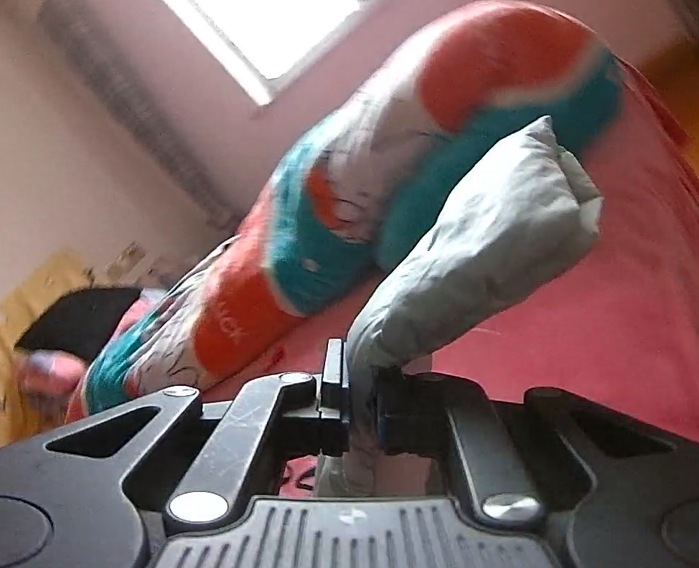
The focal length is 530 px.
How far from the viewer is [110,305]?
5.181ft

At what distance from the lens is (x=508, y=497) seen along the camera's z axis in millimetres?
63

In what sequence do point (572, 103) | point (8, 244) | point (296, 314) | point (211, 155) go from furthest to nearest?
1. point (211, 155)
2. point (8, 244)
3. point (296, 314)
4. point (572, 103)

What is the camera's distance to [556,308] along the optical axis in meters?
0.33

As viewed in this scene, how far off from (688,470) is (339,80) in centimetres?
200.2

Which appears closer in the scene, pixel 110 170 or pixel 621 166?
pixel 621 166

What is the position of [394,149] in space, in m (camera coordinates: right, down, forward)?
(0.050, -0.152, 0.590)

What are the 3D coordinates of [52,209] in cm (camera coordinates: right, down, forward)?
(-119.8, -27.6, 189.2)

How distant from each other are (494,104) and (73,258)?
6.109 feet

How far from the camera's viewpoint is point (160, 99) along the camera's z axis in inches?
83.73

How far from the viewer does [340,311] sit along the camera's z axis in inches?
25.10

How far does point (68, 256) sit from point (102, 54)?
0.86 metres

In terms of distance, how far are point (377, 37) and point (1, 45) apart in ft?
5.57

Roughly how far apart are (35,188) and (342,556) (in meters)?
2.24

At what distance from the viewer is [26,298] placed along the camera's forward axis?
1.69 meters

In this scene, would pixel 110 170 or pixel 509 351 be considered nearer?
pixel 509 351

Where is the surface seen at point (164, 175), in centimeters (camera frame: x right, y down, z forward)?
(-86.0, -49.0, 233.3)

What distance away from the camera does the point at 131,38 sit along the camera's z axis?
1979 mm

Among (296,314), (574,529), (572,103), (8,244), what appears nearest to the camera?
(574,529)

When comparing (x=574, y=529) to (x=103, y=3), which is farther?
(x=103, y=3)

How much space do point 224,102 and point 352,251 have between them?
1.65 m

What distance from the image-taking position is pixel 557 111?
17.88 inches

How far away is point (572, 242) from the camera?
7.4cm
